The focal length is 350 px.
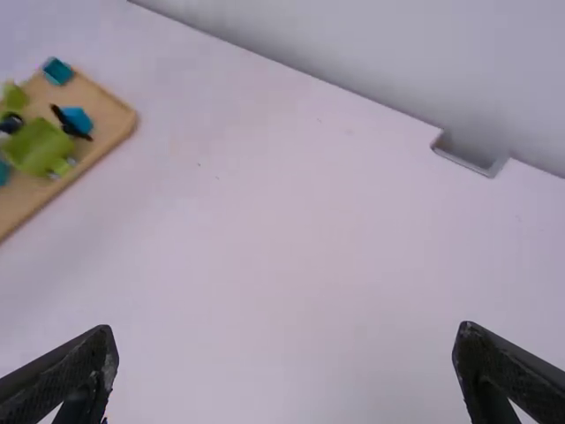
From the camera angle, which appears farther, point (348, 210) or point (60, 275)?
point (60, 275)

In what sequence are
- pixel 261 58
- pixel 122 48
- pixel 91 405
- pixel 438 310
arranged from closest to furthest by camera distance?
pixel 91 405
pixel 438 310
pixel 261 58
pixel 122 48

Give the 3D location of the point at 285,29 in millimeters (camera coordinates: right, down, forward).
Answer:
(3, -241, 445)

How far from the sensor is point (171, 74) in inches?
19.74

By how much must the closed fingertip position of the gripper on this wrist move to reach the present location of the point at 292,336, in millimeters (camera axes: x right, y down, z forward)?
(7, 62, 182)

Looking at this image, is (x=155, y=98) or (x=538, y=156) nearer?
(x=538, y=156)

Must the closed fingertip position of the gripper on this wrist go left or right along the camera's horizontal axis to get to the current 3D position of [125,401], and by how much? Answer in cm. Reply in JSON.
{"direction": "left", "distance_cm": 12.8}

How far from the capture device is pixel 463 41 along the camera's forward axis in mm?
297

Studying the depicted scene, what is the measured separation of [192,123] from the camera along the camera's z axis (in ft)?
1.428

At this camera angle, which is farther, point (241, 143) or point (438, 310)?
point (241, 143)

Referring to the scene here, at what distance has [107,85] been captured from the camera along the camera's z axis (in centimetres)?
52.0

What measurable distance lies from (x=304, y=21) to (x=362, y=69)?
0.301 feet

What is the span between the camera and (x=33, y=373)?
0.067 meters

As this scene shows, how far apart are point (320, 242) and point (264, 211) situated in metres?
0.067

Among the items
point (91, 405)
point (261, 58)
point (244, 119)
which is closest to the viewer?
point (91, 405)

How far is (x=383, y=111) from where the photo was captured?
0.383m

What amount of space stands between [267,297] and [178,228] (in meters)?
0.124

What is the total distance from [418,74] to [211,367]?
339 mm

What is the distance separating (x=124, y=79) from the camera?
0.520 metres

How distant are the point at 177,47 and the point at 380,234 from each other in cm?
44.1

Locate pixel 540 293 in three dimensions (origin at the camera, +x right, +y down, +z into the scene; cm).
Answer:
(19.2, 5.8, 25.6)

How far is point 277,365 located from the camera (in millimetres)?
268

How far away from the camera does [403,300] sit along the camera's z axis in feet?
0.898

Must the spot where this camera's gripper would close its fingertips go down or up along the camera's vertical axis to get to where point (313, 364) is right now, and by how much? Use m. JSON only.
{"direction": "down", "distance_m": 0.078}

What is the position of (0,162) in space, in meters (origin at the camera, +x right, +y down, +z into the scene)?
(-0.372, -0.071, 0.450)

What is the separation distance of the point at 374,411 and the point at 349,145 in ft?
0.809

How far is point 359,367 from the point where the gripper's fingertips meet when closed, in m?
0.186
